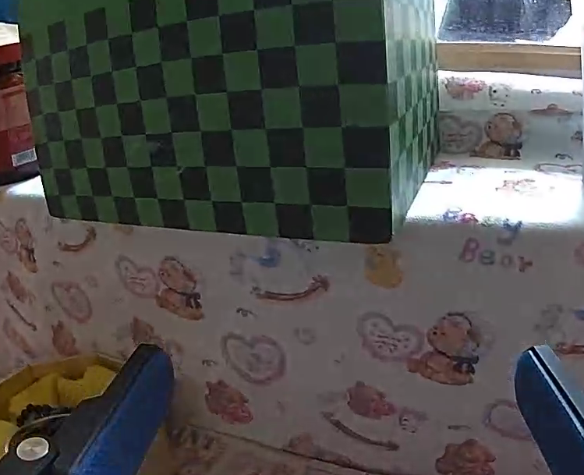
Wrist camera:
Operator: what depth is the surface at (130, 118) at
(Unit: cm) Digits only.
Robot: 17.7
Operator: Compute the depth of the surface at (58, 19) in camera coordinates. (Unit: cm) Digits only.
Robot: 17.4
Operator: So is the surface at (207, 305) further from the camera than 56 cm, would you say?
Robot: no
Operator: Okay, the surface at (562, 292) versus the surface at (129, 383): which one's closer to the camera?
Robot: surface at (129, 383)
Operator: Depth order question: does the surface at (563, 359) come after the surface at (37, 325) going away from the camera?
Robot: no
